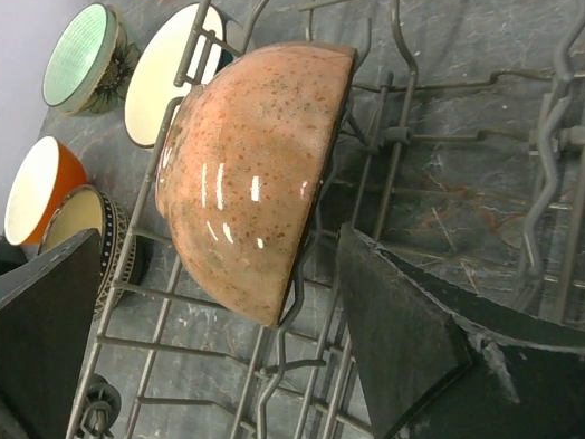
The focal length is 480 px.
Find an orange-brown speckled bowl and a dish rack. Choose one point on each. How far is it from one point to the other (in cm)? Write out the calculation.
Orange-brown speckled bowl: pixel (250, 137), depth ≈ 16.9 cm
Dish rack: pixel (549, 282), depth ≈ 18.9 cm
Offset in the image plane ≈ 13.1 cm
Depth offset = 18.9 − 16.9 = 2.0 cm
Total distance = √(offset in the image plane² + depth offset²) = √(13.1² + 2.0²) = 13.3 cm
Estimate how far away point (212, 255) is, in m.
0.180
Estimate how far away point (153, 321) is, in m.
0.368
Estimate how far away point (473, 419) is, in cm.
6.9
